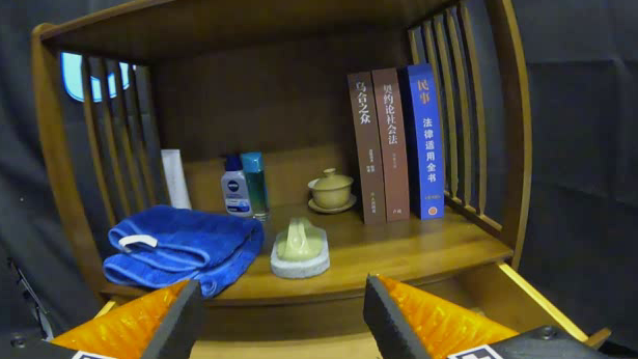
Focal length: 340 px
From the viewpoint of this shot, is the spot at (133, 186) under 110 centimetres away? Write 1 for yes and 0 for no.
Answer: 1
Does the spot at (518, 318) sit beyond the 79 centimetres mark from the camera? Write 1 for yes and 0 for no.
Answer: 0
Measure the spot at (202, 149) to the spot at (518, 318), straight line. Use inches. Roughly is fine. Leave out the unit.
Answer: 25
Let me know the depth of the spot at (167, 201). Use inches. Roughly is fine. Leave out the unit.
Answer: 24
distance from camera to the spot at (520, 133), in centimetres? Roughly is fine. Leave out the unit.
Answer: 33
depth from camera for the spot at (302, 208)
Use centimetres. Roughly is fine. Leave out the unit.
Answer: 66
